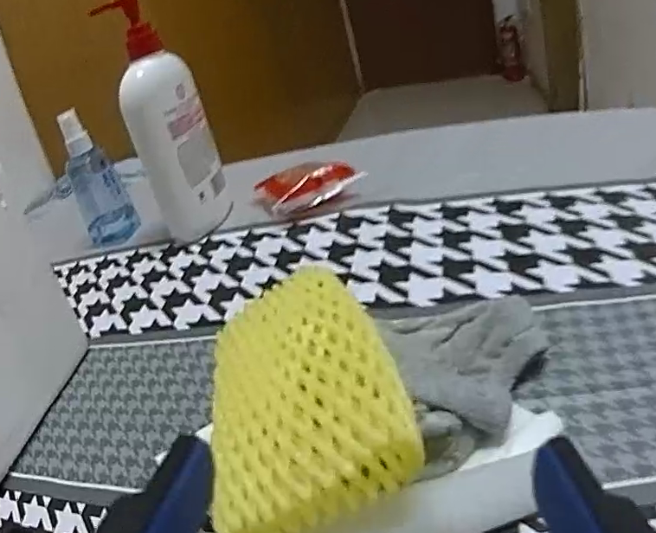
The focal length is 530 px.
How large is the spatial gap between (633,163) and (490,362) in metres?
0.249

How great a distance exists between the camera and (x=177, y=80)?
374 millimetres

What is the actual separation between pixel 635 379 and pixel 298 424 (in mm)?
139

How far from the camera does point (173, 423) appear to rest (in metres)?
0.241

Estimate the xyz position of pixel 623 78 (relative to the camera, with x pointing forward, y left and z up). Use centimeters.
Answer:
(135.3, -87.5, 58.8)

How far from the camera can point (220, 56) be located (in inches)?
66.68

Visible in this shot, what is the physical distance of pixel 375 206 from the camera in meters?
0.379

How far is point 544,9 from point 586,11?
2.674 ft

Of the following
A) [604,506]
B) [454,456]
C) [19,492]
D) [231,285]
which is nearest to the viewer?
[604,506]

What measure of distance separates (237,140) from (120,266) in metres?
1.442

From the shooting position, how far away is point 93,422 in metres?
0.255

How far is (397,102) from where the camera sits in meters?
3.400

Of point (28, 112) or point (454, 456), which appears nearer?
point (454, 456)

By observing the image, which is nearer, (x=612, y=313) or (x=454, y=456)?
(x=454, y=456)

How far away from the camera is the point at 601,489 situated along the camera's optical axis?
8.5 centimetres

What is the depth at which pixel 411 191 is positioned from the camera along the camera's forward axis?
1.269ft

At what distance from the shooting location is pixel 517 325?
0.207m

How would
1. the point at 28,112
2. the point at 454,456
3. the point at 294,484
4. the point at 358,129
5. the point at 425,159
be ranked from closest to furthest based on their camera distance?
the point at 294,484 < the point at 454,456 < the point at 425,159 < the point at 28,112 < the point at 358,129

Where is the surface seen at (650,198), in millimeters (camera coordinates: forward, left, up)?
(301, -210, 48)

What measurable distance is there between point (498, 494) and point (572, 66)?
8.894 ft

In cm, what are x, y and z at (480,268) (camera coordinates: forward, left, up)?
(28.3, -8.3, -0.1)

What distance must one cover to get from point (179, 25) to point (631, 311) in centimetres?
155.7

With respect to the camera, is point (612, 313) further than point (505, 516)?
Yes
